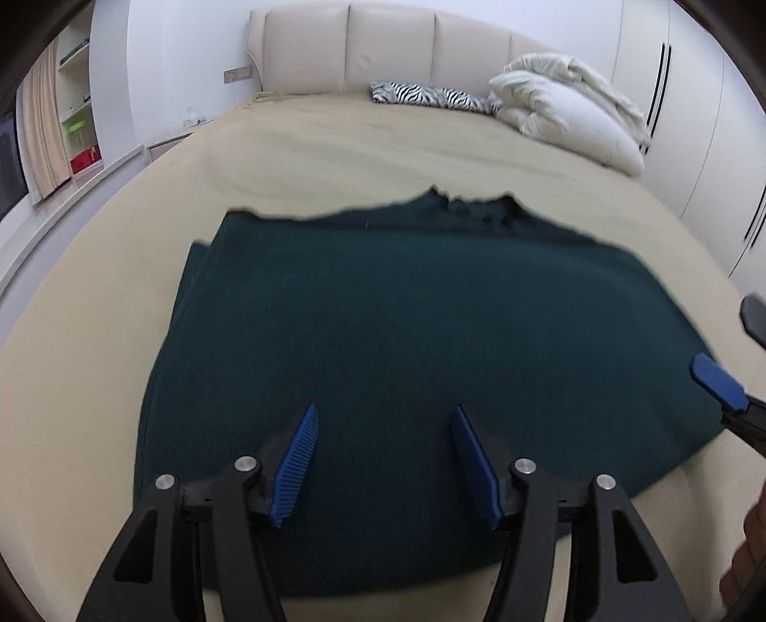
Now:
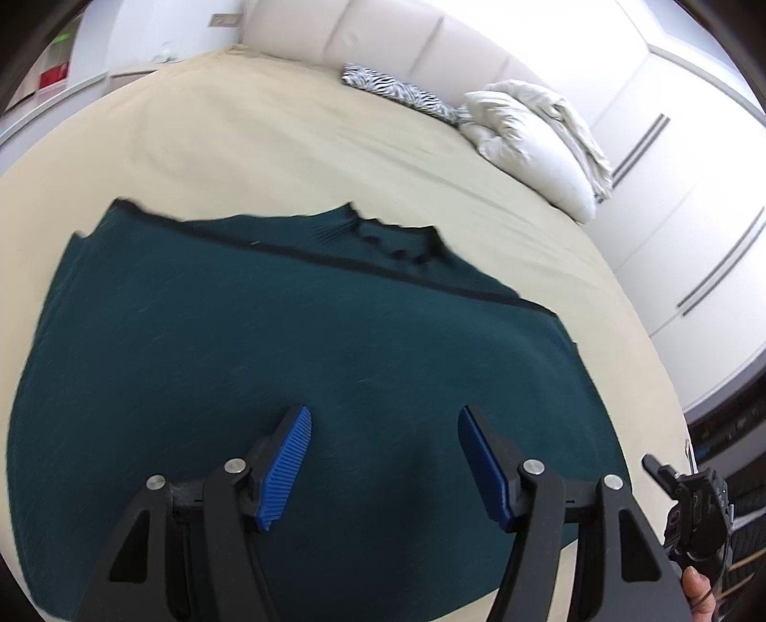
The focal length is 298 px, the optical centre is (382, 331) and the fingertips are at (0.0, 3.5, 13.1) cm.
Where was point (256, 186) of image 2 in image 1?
[348, 191]
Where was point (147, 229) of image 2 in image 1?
[268, 228]
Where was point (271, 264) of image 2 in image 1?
[388, 237]
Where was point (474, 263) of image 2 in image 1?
[550, 220]
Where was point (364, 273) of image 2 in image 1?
[464, 235]
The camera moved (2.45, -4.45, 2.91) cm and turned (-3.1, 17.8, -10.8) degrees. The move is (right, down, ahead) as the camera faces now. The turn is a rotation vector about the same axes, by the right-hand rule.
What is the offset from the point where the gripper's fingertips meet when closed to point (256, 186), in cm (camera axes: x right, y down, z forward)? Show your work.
In image 1: (348, 191)
Lens distortion: too large to triangulate
Depth ≈ 24.7 cm
Right of the camera ≈ -12.3 cm
Down from the camera ≈ -14.2 cm
From the fingertips = (right, down, depth) − fingertips = (-12.3, -14.2, 24.7) − (0.0, 3.5, 13.1) = (-12.3, -17.7, 11.6) cm
Would closing now pinch that exact spot? no
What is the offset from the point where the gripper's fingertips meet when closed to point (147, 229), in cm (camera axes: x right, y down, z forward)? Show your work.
In image 1: (268, 228)
Lens distortion: too large to triangulate
Depth ≈ 15.0 cm
Right of the camera ≈ -16.4 cm
Down from the camera ≈ -7.1 cm
From the fingertips = (right, down, depth) − fingertips = (-16.4, -7.1, 15.0) − (0.0, 3.5, 13.1) = (-16.4, -10.6, 1.9) cm
Would closing now pinch that exact spot? no
